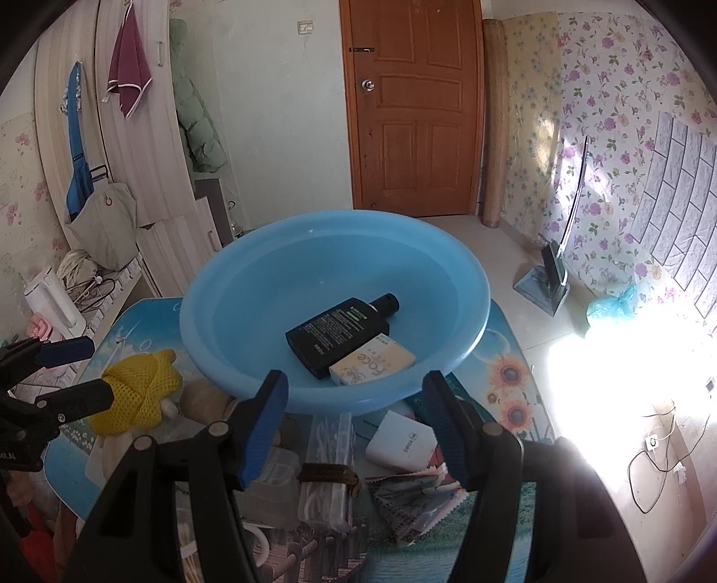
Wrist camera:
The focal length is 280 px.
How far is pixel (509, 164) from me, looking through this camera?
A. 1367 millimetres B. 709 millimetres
A.
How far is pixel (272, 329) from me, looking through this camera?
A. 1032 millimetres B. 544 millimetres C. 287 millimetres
C.
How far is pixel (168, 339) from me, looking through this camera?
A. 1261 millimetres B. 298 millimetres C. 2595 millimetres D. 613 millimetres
B.
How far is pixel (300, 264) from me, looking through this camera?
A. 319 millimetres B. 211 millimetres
A.
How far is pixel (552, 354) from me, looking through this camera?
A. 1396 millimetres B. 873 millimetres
B.
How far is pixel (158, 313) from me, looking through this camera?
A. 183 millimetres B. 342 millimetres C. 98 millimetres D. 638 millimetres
B.
